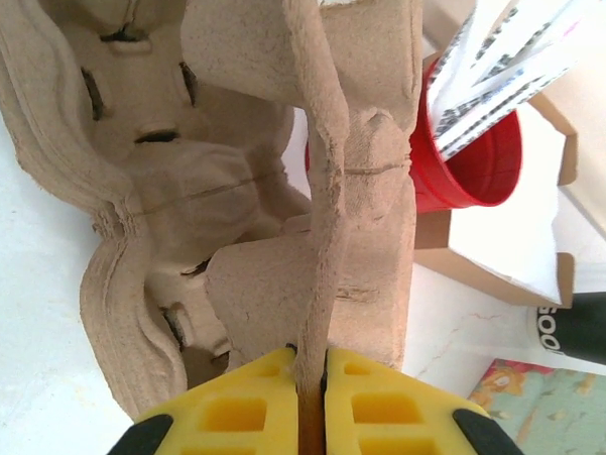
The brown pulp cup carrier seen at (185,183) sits 14.9 centimeters from the camera.
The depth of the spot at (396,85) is 9.5 centimeters.
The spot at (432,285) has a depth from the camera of 36.7 centimeters.
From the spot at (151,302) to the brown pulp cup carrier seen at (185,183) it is 5.1 centimeters.
